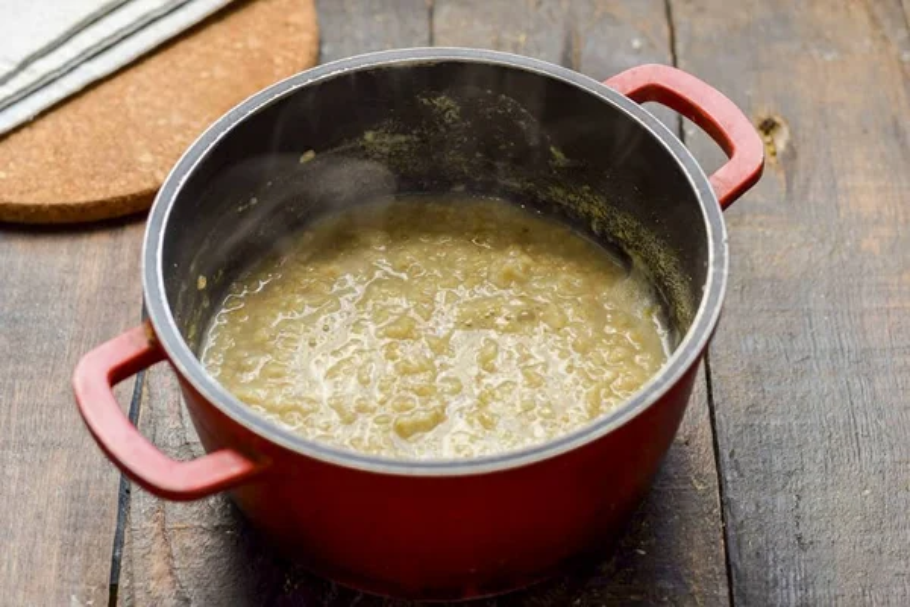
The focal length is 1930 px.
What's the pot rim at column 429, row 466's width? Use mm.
213 mm
